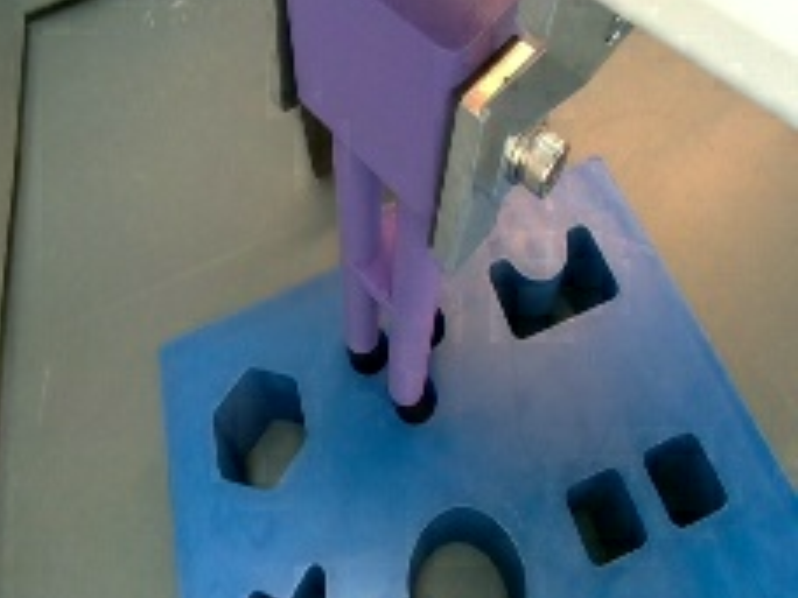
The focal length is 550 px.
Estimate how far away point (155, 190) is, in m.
0.372
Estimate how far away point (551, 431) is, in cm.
22.0
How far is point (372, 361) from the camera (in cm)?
23.9
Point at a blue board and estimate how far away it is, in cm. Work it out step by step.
Position in the image: (589, 435)
Edge pixels: (169, 433), (757, 433)
Size in pixels = 757 - 169 = 588 px
Physical size: about 23.9 cm
Depth = focal length * physical size / size in pixels = 550 * 23.9 / 588 = 22.4 cm
